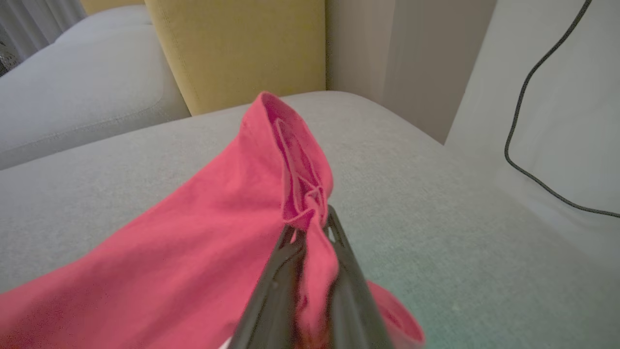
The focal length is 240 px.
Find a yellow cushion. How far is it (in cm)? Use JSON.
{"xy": [244, 45], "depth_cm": 41.9}
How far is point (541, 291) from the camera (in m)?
0.151
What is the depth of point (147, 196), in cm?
21.6
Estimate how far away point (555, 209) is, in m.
0.445
